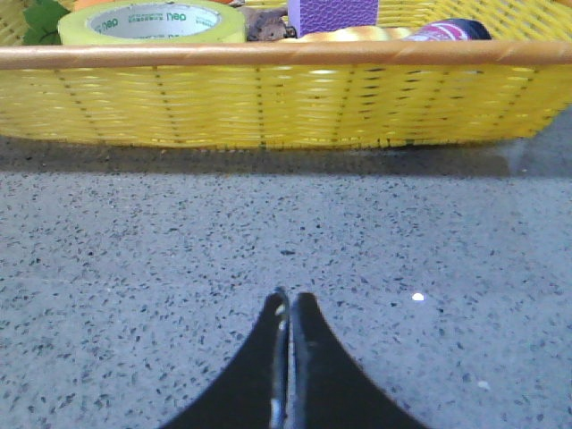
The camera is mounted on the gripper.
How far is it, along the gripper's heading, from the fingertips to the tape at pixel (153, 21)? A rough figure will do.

Roughly 24cm.

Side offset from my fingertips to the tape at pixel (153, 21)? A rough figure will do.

About 9cm to the left, I think.

